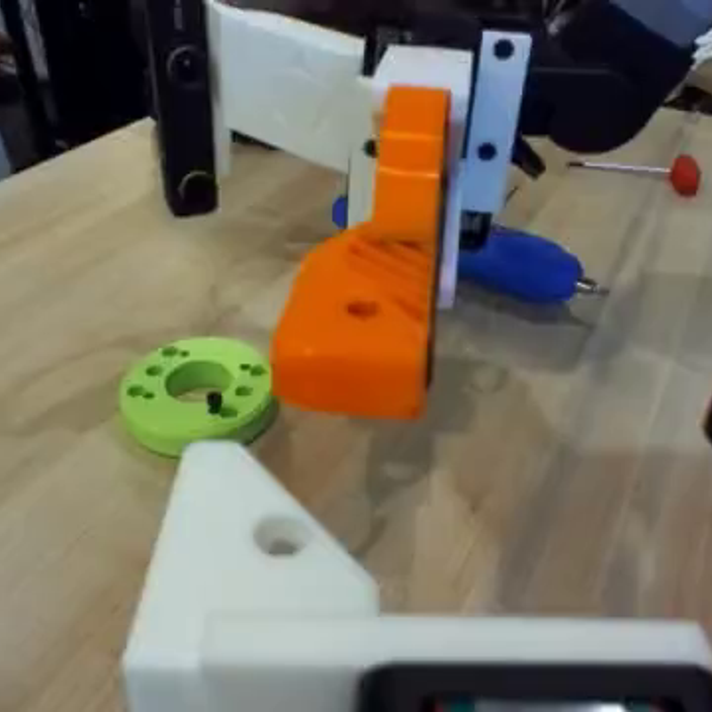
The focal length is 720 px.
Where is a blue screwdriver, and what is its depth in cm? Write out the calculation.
Position in the image: (519, 262)
Edge pixels: (523, 301), (545, 238)
Apparent size = √((545 − 523)² + (301 − 238)²) = 67 px
Actual size ≈ 4.7 cm
Depth = focal length × actual size ÷ apparent size = 720 × 4.7 ÷ 67 = 50.5 cm
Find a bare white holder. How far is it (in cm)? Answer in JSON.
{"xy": [252, 576], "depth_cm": 11.2}
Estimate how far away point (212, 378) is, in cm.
43.3
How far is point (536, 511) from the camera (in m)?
0.373
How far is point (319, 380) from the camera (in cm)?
16.9
